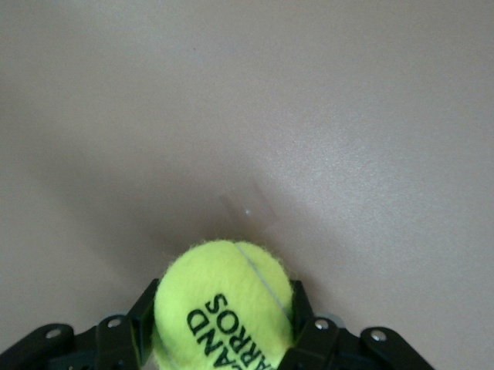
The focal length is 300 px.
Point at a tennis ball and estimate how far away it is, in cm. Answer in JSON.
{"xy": [224, 296], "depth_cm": 11.2}
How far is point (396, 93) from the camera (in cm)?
17.2
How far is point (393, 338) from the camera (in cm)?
10.2
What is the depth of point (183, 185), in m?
0.18
